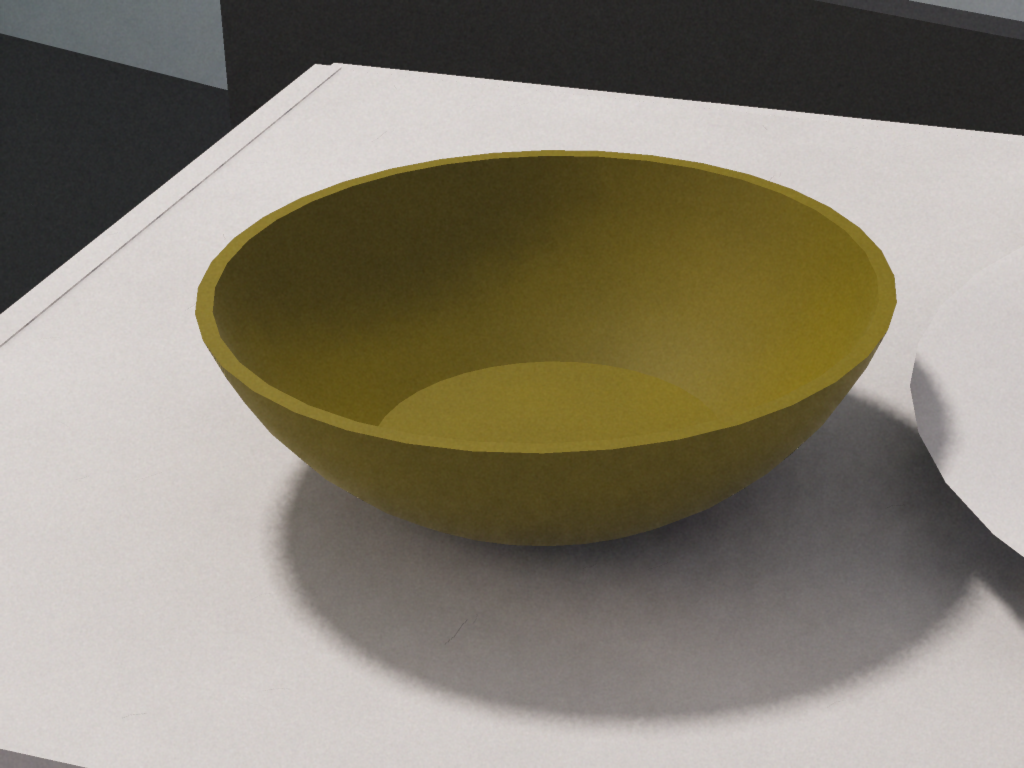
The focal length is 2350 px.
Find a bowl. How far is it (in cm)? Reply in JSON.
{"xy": [546, 336], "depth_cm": 45.0}
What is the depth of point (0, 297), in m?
3.198
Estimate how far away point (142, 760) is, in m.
0.346
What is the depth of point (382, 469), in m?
0.364
